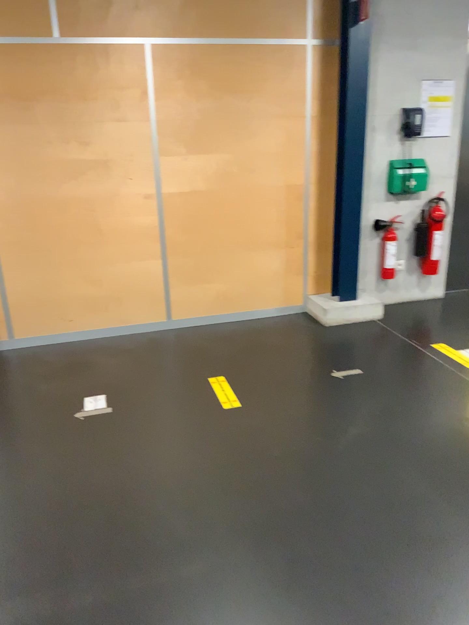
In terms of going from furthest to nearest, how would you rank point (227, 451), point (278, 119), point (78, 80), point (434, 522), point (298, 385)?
1. point (278, 119)
2. point (78, 80)
3. point (298, 385)
4. point (227, 451)
5. point (434, 522)

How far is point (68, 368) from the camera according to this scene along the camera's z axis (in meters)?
3.48

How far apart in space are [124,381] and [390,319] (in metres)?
2.13

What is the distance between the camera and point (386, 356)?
350 cm

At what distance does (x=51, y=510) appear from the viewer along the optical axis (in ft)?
7.07

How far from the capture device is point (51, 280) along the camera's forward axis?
3.77 metres

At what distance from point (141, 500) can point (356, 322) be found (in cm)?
245

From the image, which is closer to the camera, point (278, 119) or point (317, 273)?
point (278, 119)

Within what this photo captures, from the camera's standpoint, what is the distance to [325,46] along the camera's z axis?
377 centimetres

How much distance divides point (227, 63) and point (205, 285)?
1.62m

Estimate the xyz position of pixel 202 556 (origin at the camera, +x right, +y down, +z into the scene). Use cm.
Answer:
(-11, 92, 189)

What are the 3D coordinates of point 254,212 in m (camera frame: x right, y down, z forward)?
(0.16, -0.72, 4.00)

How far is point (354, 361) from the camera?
344 centimetres

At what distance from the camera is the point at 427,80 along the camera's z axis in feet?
13.0

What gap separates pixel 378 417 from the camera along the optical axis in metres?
2.77

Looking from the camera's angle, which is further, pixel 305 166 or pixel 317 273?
pixel 317 273

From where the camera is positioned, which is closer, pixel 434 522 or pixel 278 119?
pixel 434 522

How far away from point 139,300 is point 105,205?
76 centimetres

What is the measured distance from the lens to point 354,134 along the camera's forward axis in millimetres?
3791

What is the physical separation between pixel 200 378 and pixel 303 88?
2.24 meters

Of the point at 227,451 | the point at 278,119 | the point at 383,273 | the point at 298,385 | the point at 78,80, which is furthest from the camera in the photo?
the point at 383,273

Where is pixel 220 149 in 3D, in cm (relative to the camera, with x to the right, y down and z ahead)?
(-10, -115, 379)

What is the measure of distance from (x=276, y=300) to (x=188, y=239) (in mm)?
905
